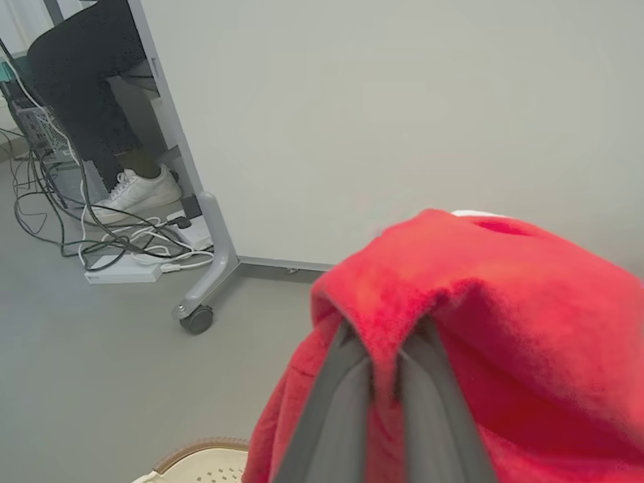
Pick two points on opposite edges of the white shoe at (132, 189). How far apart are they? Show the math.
Physical size ≈ 14.5 cm
Edge pixels: (125, 169), (140, 210)
Size in pixels = √((140 - 125)² + (210 - 169)²) = 44 px
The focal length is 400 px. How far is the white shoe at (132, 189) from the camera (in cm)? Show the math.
Distance from the camera = focal length × physical size / size in pixels = 400 × 14.5 / 44 = 131.8 cm
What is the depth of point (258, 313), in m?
0.899
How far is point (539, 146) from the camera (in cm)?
64.0
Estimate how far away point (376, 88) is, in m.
0.649
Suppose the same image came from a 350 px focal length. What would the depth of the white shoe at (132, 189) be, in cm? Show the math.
Distance from the camera = focal length × physical size / size in pixels = 350 × 14.5 / 44 = 115.3 cm
